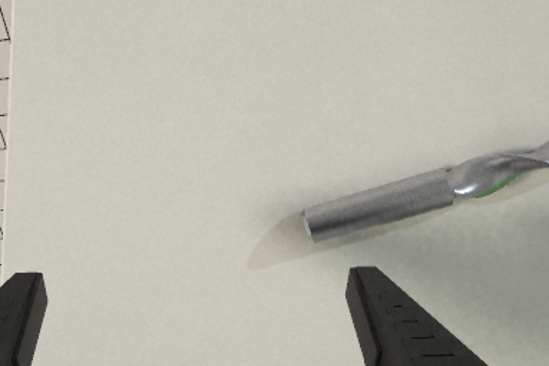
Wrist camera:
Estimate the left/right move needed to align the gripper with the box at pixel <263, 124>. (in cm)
1.7 cm right
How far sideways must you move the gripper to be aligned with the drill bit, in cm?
6.0 cm right
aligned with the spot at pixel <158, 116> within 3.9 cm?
yep
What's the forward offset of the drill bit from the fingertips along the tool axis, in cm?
3.6 cm
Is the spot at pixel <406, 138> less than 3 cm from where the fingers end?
nope
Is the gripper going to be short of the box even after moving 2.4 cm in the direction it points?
yep
